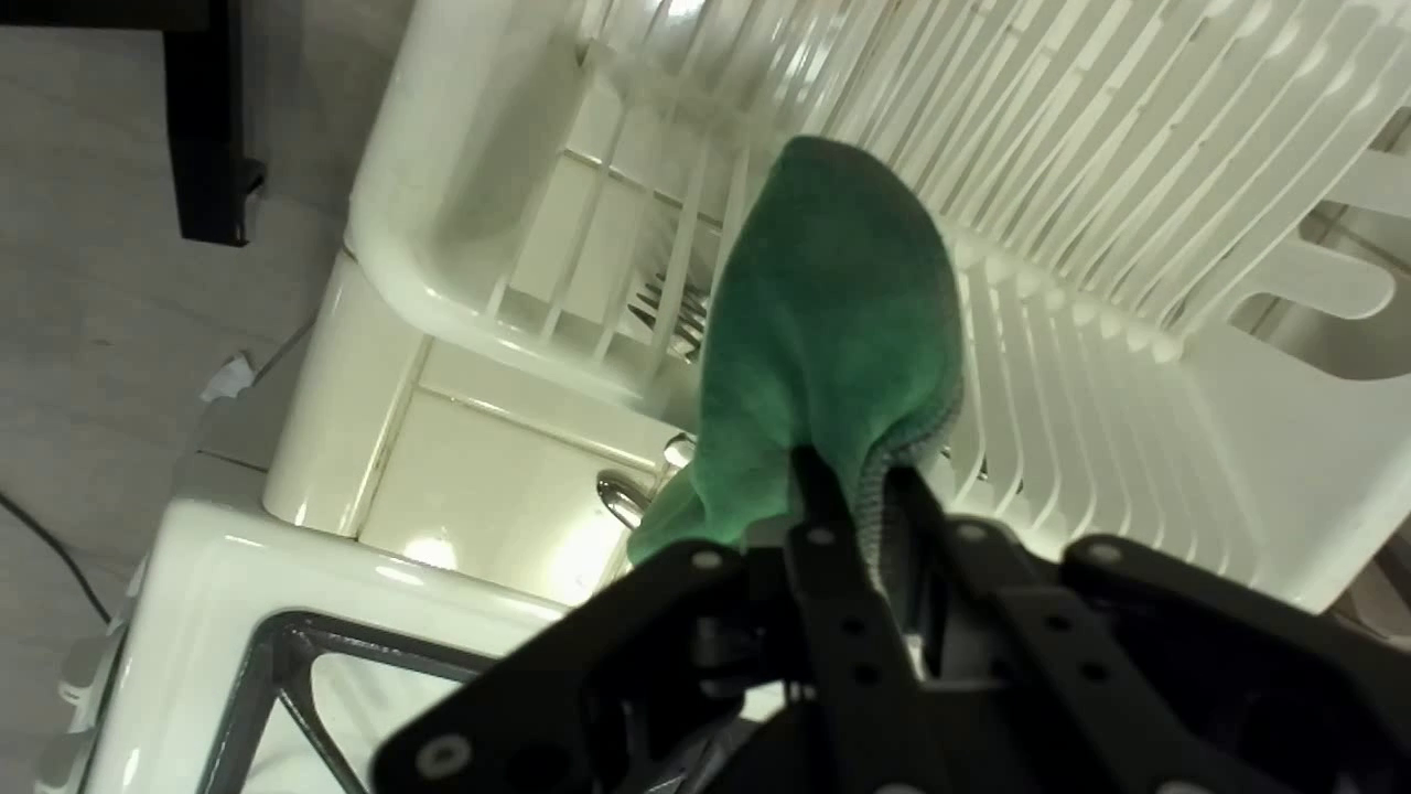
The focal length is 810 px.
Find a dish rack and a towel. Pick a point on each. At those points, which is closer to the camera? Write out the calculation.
Dish rack: pixel (1119, 136), depth ~ 32.2 cm
Towel: pixel (835, 360), depth ~ 14.8 cm
Comparison: 14.8 < 32.2
Answer: towel
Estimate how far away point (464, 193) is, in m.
0.207
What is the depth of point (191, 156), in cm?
100.1
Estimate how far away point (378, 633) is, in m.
0.381
